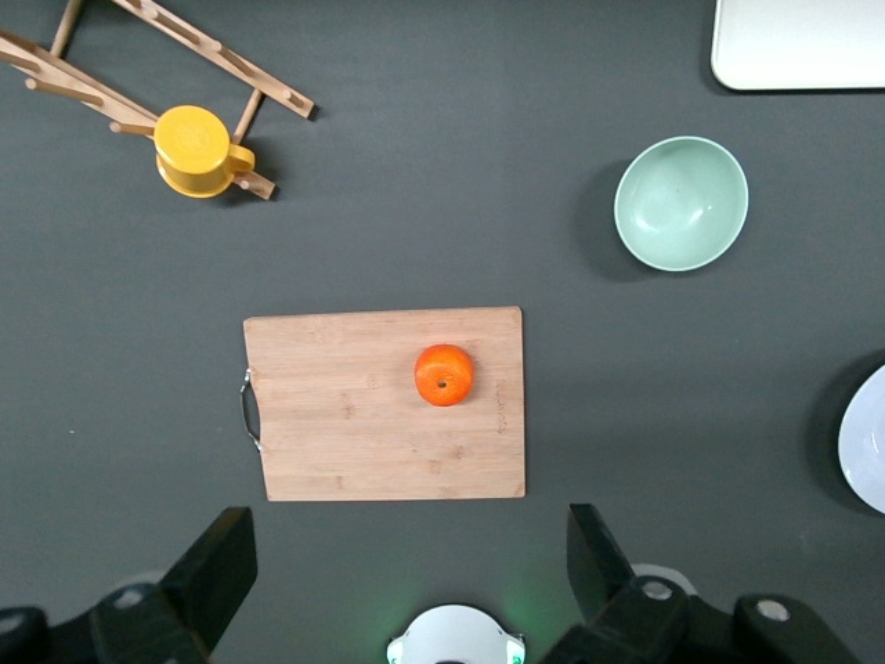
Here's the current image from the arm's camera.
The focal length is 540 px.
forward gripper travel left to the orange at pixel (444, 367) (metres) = 0.42
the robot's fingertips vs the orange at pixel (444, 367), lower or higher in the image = lower
